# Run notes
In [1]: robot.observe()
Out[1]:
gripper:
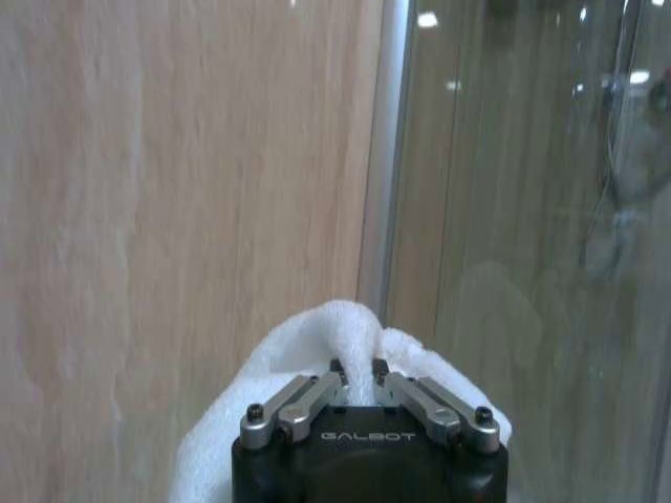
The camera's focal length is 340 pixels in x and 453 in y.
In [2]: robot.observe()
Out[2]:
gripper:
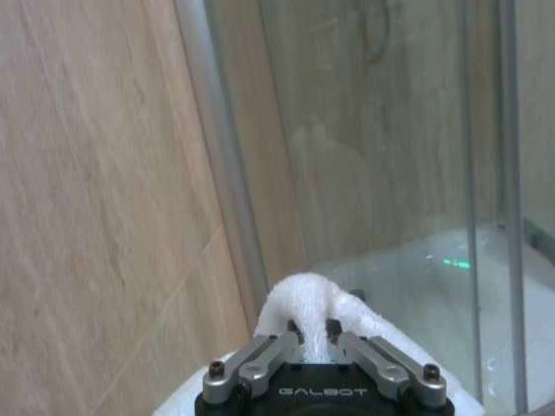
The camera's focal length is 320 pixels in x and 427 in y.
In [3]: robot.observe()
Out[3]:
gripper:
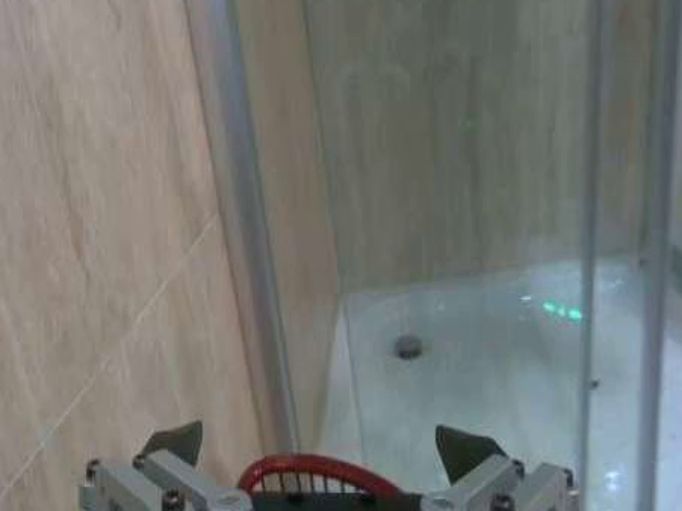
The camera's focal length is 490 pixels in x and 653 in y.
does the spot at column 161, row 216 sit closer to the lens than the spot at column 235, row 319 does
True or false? True.
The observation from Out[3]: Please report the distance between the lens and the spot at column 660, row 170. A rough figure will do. 22 inches.
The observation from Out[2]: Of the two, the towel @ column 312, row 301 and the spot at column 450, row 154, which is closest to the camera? The towel @ column 312, row 301.
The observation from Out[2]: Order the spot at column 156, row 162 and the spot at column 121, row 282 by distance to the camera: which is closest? The spot at column 121, row 282.
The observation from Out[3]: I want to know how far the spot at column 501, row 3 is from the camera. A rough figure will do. 19 inches.
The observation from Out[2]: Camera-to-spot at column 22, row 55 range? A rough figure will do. 9 inches.
